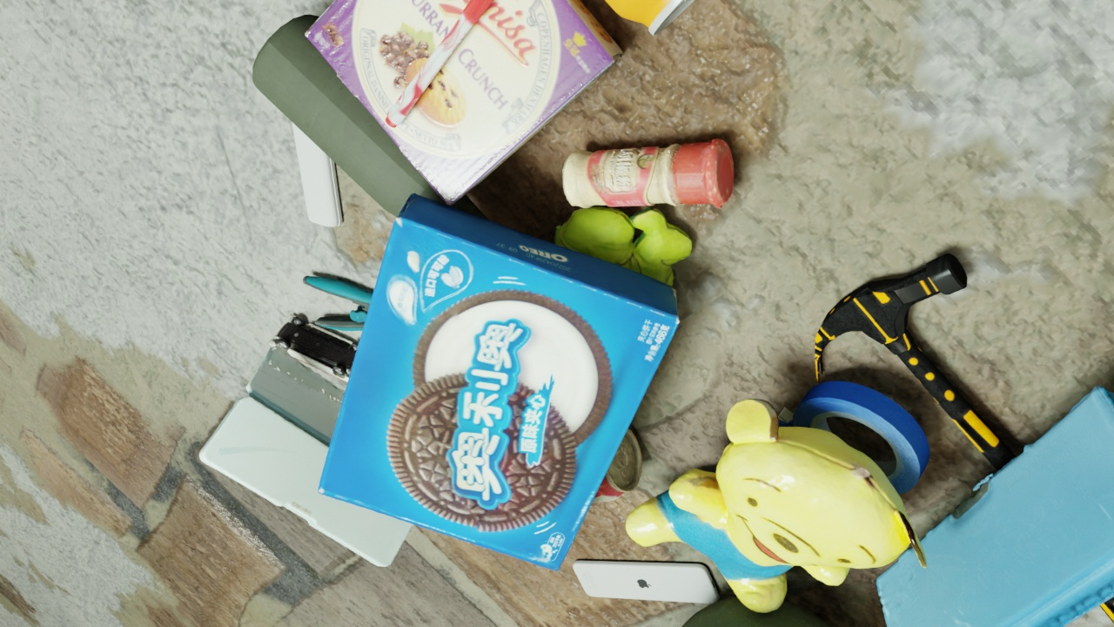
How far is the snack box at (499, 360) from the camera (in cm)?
57.5
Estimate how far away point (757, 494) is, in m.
0.537
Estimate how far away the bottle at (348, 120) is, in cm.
58.9
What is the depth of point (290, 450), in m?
0.710
